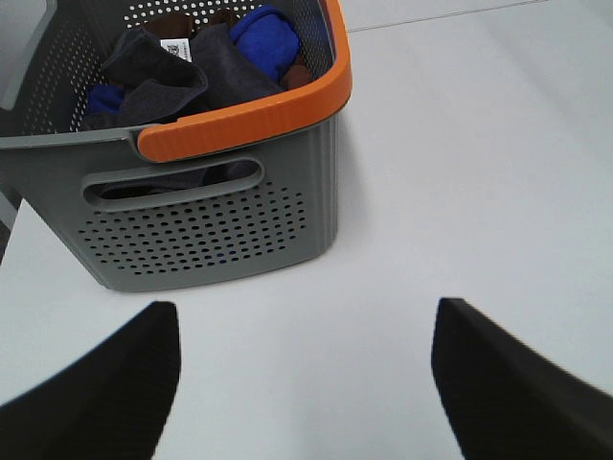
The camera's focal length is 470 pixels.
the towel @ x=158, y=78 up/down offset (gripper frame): up 3 cm
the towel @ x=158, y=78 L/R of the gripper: left
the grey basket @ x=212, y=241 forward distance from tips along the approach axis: 24 cm
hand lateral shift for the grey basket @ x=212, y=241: left 7 cm
